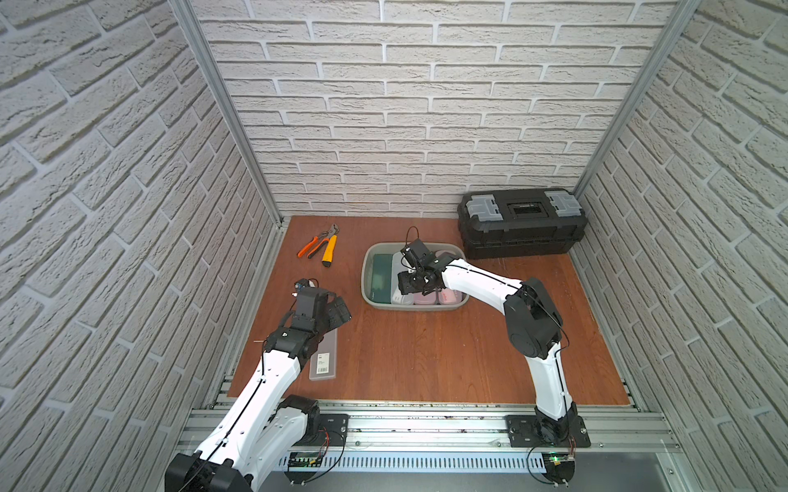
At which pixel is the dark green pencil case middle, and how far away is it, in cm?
(381, 286), 100.2 cm
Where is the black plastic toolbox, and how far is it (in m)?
(520, 223), 0.999 m
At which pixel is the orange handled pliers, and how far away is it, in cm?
(311, 247), 112.6 cm
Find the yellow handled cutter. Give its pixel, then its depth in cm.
(327, 260), 109.0 cm
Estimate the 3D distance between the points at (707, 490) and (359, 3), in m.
1.397
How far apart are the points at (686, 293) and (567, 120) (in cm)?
58.8
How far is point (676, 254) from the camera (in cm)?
73.7
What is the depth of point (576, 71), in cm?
83.2
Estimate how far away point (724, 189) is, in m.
0.623
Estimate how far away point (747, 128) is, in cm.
57.9
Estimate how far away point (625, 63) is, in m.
0.816
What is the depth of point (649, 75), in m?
0.809
